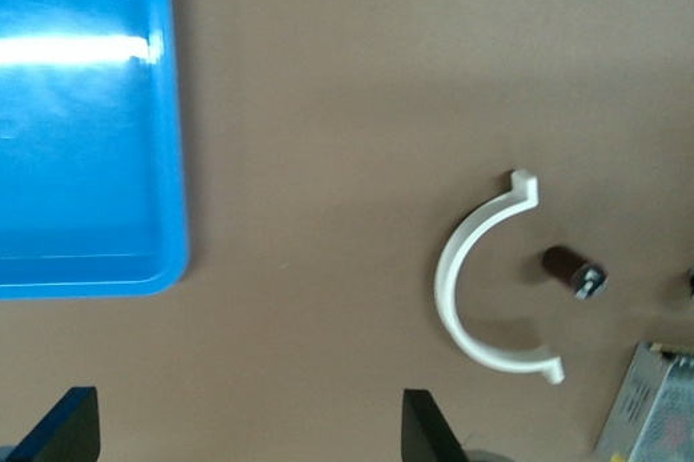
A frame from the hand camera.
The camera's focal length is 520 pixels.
- Is the capacitor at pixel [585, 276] more than 18 cm distant from the gripper fingertips along a straight line? Write 1 for yes and 0 for no.
= 1
- Based on the image, should the gripper go left or right to retreat from the white curved clip?
= left
- Which way must the tray at pixel [16, 136] move to reach the capacitor, left or right?
= right
- In the image, to move the capacitor to the white curved clip, is the direction down or up?
= up
